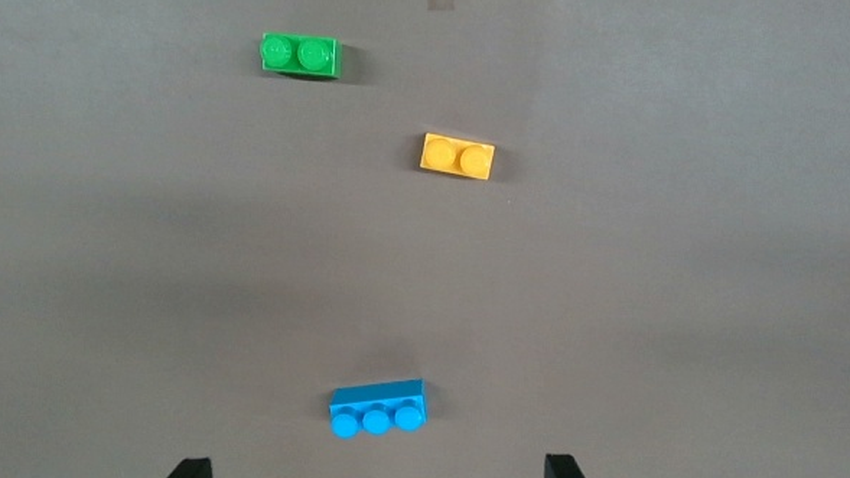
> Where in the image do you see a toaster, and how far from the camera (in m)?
I'd need a view that shows the toaster, and this one doesn't.
> how far r the fingers from the blue three-stud brick
Round it.
about 0.40 metres
